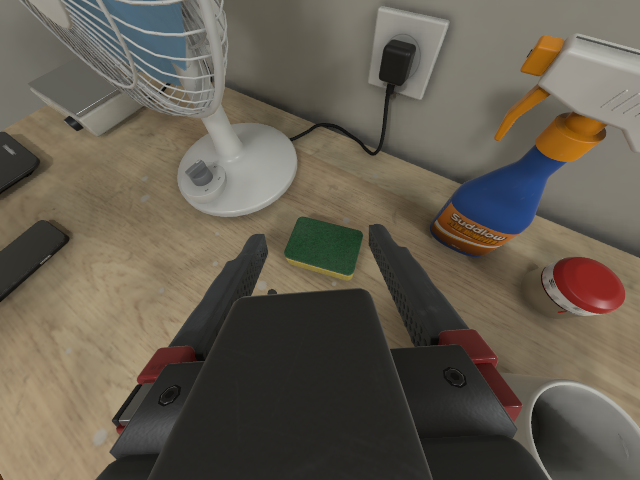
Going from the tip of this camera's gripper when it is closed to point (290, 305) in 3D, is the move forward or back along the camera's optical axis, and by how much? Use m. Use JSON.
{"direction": "back", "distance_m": 0.122}

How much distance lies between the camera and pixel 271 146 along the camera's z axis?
390 millimetres

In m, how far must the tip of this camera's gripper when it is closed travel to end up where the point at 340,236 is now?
0.136

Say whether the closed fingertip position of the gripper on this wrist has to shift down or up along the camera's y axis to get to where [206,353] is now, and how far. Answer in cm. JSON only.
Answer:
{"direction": "down", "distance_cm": 4.0}

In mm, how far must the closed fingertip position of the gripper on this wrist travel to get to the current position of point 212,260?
226

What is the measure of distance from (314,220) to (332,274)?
7.9cm

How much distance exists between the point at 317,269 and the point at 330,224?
6.4cm

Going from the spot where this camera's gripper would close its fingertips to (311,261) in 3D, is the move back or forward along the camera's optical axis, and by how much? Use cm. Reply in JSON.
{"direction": "forward", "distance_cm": 11.9}

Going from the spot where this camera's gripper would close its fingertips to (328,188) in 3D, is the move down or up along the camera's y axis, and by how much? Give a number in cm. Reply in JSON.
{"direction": "up", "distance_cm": 8.6}

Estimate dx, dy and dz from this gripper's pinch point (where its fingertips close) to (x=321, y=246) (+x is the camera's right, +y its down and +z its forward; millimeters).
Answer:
(4, 9, 127)

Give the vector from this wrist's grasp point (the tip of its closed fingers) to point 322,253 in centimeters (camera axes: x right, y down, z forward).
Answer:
(0.5, 1.8, 12.3)

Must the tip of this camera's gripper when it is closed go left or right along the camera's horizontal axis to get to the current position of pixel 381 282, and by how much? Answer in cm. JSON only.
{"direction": "right", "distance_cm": 8.5}

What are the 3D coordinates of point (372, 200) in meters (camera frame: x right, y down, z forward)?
(0.085, -0.064, 0.363)

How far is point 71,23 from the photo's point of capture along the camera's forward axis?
0.543 ft

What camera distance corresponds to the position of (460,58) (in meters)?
0.261

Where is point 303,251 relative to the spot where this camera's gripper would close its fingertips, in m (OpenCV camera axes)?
(-0.020, 0.016, 0.125)

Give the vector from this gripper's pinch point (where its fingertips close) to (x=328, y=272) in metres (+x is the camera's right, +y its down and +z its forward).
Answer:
(0.013, 0.043, 0.127)

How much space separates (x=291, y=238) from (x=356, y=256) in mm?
90

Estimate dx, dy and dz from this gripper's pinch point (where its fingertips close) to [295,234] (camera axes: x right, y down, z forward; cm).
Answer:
(-3.1, -0.7, 13.7)

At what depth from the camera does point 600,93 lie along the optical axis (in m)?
0.140
